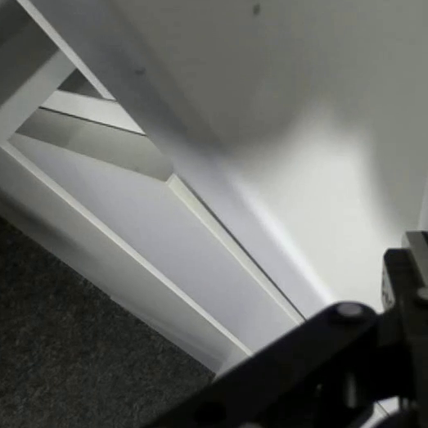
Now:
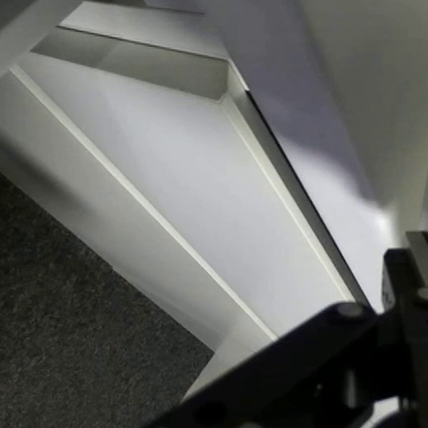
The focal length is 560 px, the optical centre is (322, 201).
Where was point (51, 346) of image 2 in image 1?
[54, 376]
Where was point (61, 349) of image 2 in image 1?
[64, 378]
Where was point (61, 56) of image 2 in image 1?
[38, 136]
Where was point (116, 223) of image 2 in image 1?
[106, 262]
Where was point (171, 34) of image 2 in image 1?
[127, 120]
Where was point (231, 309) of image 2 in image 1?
[219, 338]
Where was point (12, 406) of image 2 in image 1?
out of view
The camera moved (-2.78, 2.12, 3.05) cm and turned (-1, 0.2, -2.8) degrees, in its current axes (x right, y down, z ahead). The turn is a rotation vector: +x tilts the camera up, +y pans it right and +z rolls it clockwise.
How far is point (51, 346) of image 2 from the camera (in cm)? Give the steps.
Match in image 1: (54, 376)
Lens distortion: small
Without the rotation = (54, 376) rotated by (1, -0.2, 2.8) degrees = (45, 352)
Shift in x = 45 - 51 = -6 px, too small to triangulate
Depth ~ 115.6 cm
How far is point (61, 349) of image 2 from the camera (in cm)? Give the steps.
Match in image 1: (64, 378)
Lens distortion: small
Without the rotation = (64, 378) rotated by (1, -0.2, 2.8) degrees = (55, 355)
Shift in x = 55 - 61 = -6 px, too small to triangulate
Depth ~ 117.5 cm
